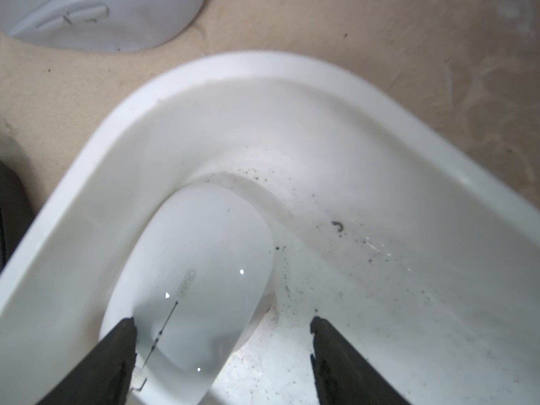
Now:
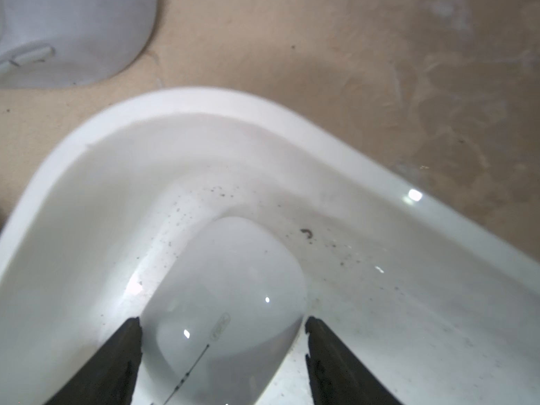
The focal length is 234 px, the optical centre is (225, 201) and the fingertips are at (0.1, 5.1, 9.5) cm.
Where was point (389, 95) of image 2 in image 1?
[440, 95]
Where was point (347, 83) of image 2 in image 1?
[397, 78]
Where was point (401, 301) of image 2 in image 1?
[426, 305]
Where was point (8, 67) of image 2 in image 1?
[61, 23]
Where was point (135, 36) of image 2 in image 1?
[187, 5]
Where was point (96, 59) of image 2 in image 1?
[146, 25]
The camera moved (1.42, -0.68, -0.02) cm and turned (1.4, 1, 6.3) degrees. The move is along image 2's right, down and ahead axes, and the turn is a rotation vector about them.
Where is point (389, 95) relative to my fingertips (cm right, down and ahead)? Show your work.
Same point in image 1: (440, 95)
Lens distortion: small
Without the rotation = (440, 95) rotated by (-1.4, -1, -6.3) degrees = (418, 81)
Disparity in x = 418 − 389 = 29 px
Pixels from centre = 418 − 225 = 193 px
Depth = (focal length × move right − pixels from centre × move ahead) / disparity = (234 × 1.42 − 193 × (-0.02)) / 29 = (332.28 − (-3.86)) / 29 = 336.14 / 29 = 11.6 cm
Right of the camera ≈ 8.2 cm
Down from the camera ≈ -4.9 cm
Offset = (right, down, depth) − fingertips = (8.2, -4.9, 11.6) − (0.1, 5.1, 9.5) = (8.1, -10.0, 2.1) cm
Between the fingers? no
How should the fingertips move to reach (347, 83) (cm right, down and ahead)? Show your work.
Same point in image 1: (397, 78)
Lens distortion: small
Without the rotation = (397, 78) rotated by (-1.4, -1, -6.3) degrees = (375, 69)
Disparity in x = 375 − 347 = 28 px
Pixels from centre = 375 − 225 = 150 px
Depth = (focal length × move right − pixels from centre × move ahead) / disparity = (234 × 1.42 − 150 × (-0.02)) / 28 = (332.28 − (-3)) / 28 = 335.28 / 28 = 12.0 cm
Right of the camera ≈ 6.3 cm
Down from the camera ≈ -5.6 cm
Offset = (right, down, depth) − fingertips = (6.3, -5.6, 12.0) − (0.1, 5.1, 9.5) = (6.2, -10.7, 2.5) cm
Between the fingers? no
